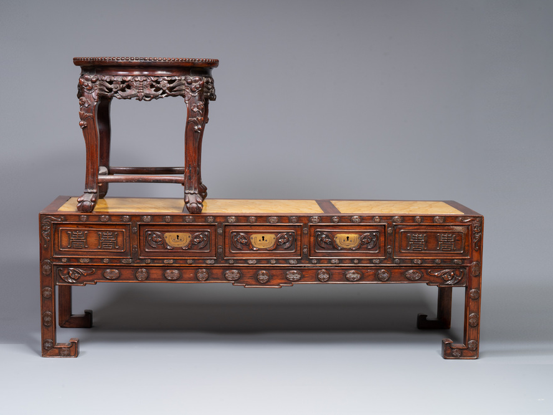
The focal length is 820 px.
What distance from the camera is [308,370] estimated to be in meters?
4.22

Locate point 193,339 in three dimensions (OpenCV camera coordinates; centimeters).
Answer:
(-47, 75, 464)

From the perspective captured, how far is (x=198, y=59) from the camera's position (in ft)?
14.0

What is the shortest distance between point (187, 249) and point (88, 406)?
100 cm

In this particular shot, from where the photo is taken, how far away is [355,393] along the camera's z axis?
12.9 feet

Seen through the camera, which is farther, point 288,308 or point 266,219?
point 288,308

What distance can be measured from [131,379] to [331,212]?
1368 mm

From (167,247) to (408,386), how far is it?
4.67 ft

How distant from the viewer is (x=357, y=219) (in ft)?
14.2

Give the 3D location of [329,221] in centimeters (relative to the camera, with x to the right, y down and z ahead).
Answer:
(28, 7, 434)

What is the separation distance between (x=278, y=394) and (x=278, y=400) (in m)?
0.07

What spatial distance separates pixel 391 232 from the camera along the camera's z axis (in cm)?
435

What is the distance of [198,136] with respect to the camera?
14.3 feet

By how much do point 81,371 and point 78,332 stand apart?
2.07 feet

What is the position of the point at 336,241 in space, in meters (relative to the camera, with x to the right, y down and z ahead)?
(0.32, 0.18, 4.36)

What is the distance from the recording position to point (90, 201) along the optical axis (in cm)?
430

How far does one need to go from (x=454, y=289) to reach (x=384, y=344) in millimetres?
1107

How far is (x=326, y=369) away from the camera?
13.9 ft

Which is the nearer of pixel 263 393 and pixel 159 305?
pixel 263 393

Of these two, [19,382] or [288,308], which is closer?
[19,382]

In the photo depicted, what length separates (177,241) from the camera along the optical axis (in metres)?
4.32
